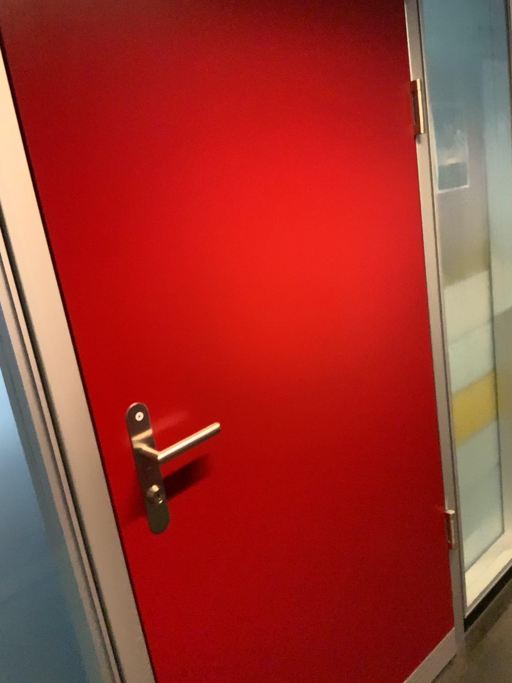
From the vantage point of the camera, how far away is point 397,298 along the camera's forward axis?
4.61 ft

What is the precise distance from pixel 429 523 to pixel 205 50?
131cm

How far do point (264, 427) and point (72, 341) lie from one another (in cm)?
44

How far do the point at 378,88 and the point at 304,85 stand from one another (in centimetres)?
25

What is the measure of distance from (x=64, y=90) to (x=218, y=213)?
1.05ft

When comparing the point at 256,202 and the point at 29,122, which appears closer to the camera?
the point at 29,122

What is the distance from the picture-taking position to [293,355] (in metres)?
1.17

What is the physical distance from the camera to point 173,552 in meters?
1.01

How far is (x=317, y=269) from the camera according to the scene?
1195 millimetres

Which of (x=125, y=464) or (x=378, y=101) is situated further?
(x=378, y=101)

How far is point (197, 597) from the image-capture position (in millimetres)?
1056

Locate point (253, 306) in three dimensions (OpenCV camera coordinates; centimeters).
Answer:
(0, -5, 109)

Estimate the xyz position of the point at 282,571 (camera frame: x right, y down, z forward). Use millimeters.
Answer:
(59, 498, 1204)

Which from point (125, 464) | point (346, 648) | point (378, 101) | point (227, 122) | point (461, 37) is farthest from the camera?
point (461, 37)

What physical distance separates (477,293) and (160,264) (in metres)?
1.25

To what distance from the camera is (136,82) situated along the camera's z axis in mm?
884

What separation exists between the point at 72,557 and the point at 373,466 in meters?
0.76

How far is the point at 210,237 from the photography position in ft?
3.31

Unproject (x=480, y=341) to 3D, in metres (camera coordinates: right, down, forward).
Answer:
(0.74, 0.02, 1.87)

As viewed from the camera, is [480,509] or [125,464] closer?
[125,464]

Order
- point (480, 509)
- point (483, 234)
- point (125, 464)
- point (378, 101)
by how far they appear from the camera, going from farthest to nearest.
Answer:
point (480, 509) > point (483, 234) > point (378, 101) > point (125, 464)

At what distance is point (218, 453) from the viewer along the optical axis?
3.48 feet

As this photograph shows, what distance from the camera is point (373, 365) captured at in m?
1.35
